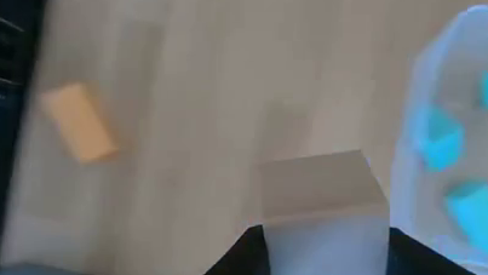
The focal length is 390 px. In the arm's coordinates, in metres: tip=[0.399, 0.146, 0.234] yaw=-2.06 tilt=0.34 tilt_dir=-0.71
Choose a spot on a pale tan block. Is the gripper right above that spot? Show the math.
Pale tan block: at (321, 236)
Spot straight below the gripper: (330, 245)
Gap right in the picture ~ -0.006 m
Gap up in the picture ~ 0.006 m
Picture right, in the arm's axes = (cos(yaw), sin(yaw)) = (cos(-2.06), sin(-2.06)) = (-0.470, -0.883)
Picture up, in the arm's axes = (-sin(yaw), cos(yaw)) = (0.883, -0.470)
Move = gap right * picture right + gap up * picture up = -0.006 * (-0.470, -0.883) + 0.006 * (0.883, -0.470) = (0.008, 0.002) m
New position = tip + move = (0.399, 0.146) + (0.008, 0.002) = (0.407, 0.148) m
Distance to move = sqrt(0.008**2 + 0.002**2) = 0.008 m
Lined up (within 0.02 m)? 0.008 < 0.02, so yes
